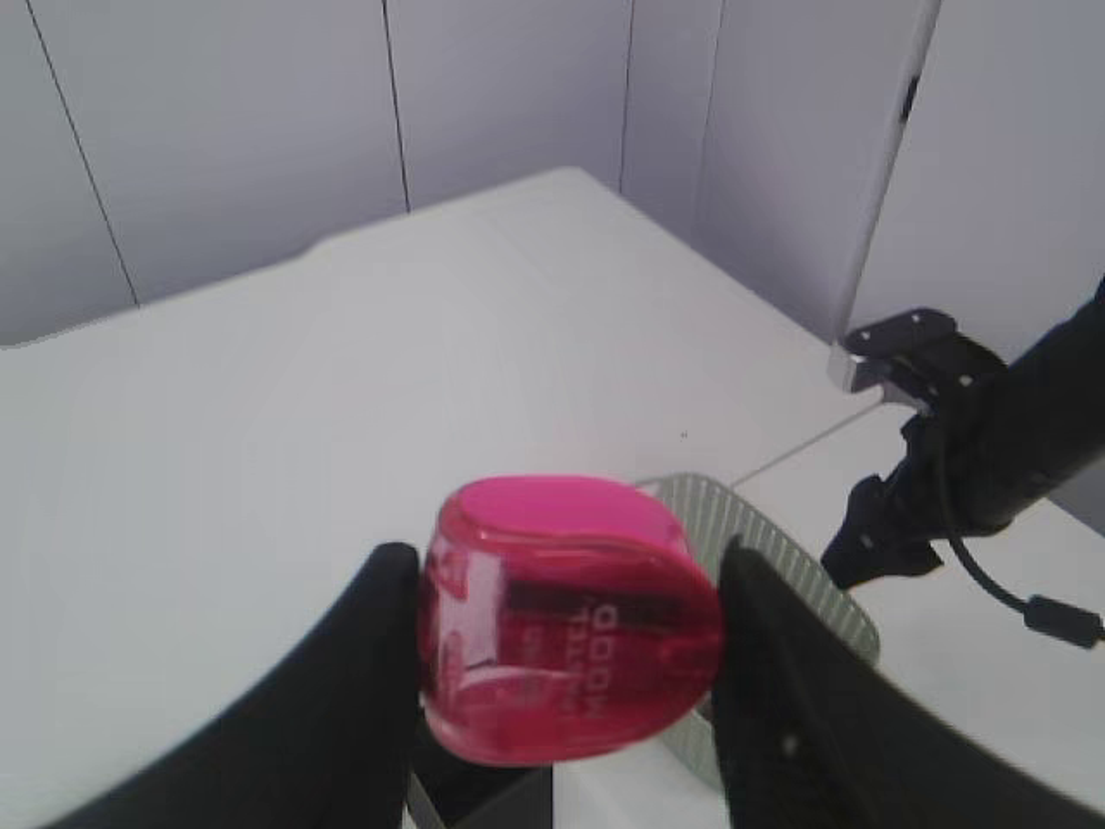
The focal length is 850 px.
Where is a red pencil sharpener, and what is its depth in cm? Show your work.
Location: (570, 612)
Endpoints: (569, 477), (569, 759)
Apparent span = 759 - 477 = 282 px
Actual span ≈ 3.6 cm
Depth = focal length · actual span / apparent span = 850 · 3.6 / 282 = 10.9 cm
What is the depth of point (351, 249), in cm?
108.8
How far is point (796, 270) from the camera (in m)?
1.100
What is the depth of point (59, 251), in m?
1.041
